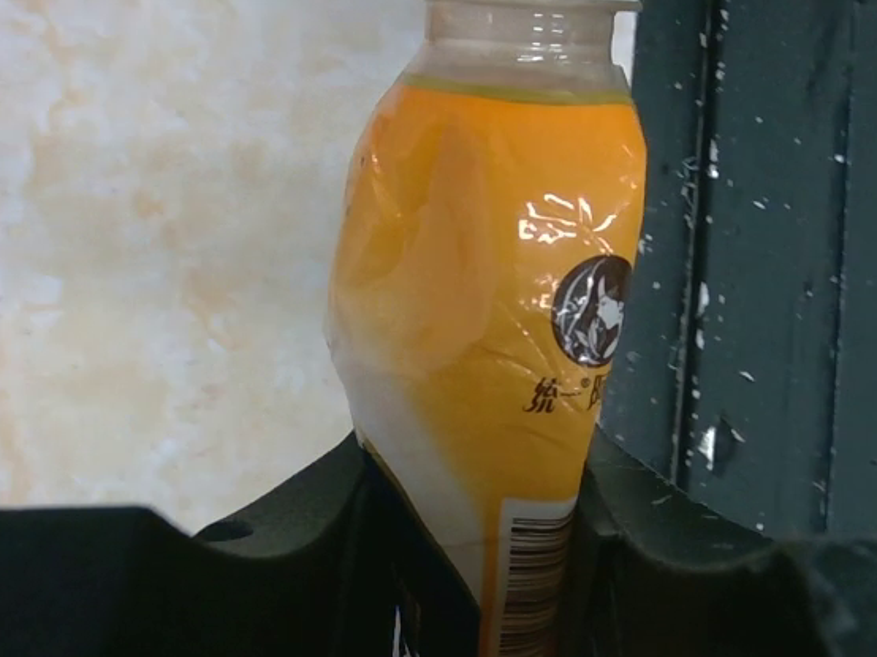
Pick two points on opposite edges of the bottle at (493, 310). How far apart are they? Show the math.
True span: about 3.8 cm
Edges: (330, 282), (618, 332)
Span in the image = sqrt((618 - 330)^2 + (332 - 282)^2) = 292 px
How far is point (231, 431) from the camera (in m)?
0.291
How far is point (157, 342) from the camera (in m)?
0.293
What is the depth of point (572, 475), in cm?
8.5
